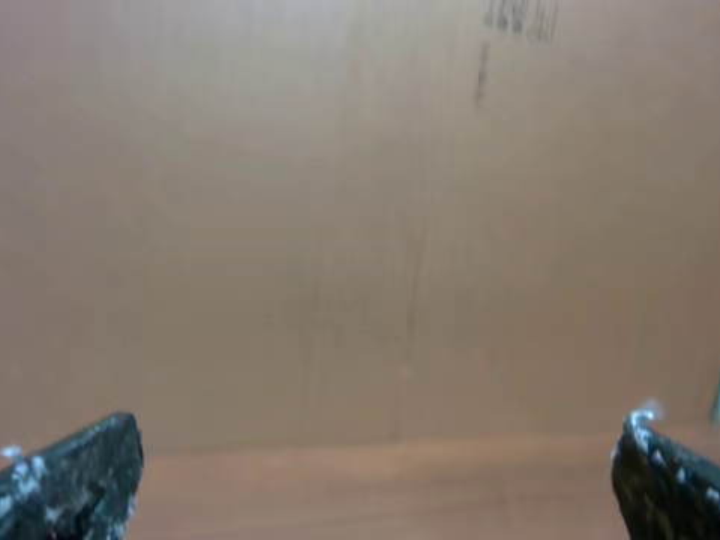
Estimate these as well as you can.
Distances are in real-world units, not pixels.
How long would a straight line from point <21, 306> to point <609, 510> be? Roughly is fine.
75 centimetres.

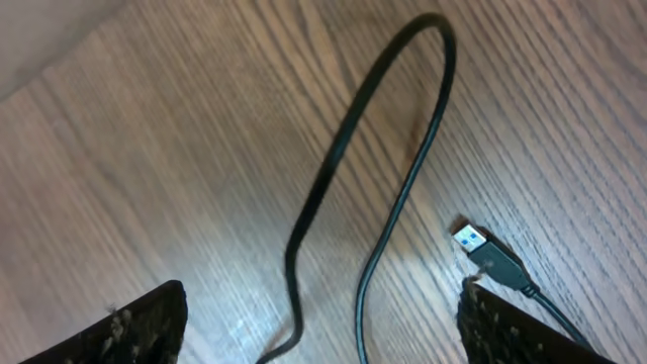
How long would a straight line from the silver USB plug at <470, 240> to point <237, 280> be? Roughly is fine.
14 centimetres.

